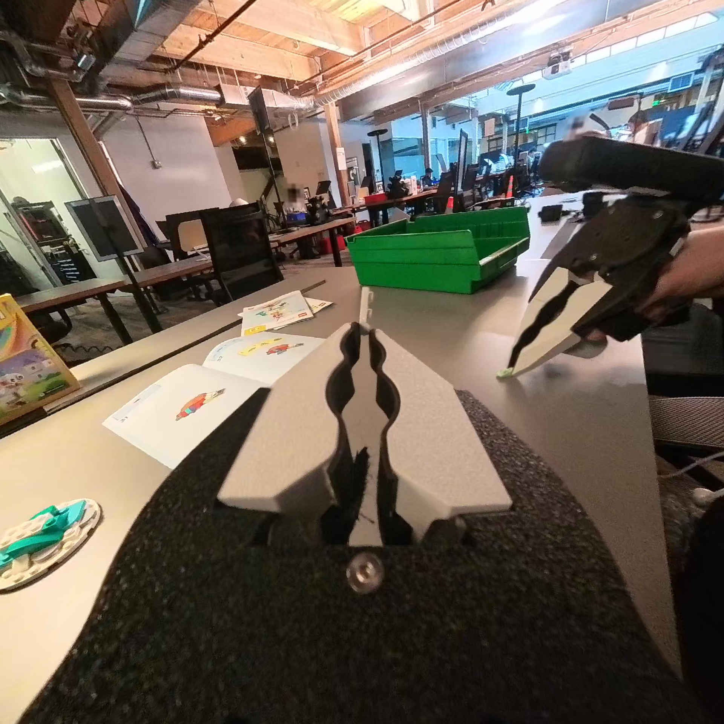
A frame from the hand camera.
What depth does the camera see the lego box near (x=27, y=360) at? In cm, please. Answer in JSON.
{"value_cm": 39.4}
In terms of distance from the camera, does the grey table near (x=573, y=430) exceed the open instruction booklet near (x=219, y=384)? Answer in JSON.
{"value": false}
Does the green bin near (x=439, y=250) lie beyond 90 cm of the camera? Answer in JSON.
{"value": false}
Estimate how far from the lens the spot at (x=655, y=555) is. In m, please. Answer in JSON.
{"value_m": 0.148}
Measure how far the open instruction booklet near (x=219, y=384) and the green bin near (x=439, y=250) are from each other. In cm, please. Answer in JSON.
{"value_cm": 38.2}
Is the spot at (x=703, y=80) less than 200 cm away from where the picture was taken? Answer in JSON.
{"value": false}
